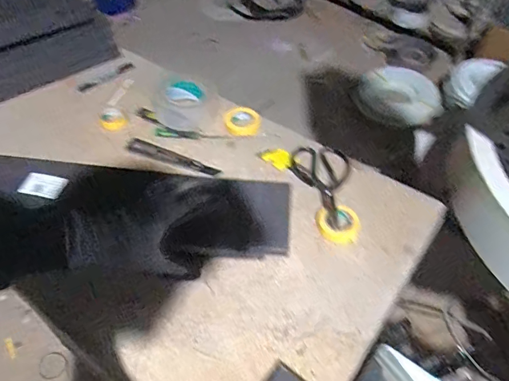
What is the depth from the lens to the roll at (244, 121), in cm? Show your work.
Opposite edges: (223, 121), (261, 121)
Physical size across the line of sight ≈ 7.3 cm
Size in pixels = 261 - 223 = 38 px
Focal length ≈ 420 px
Distance = focal length × physical size / size in pixels = 420 × 7.3 / 38 = 80.7 cm
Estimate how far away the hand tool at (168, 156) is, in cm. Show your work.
Opposite edges: (127, 142), (219, 173)
Physical size across the line of sight ≈ 17.6 cm
Size in pixels = √((219 - 127)² + (173 - 142)²) = 97 px
Distance = focal length × physical size / size in pixels = 420 × 17.6 / 97 = 76.2 cm
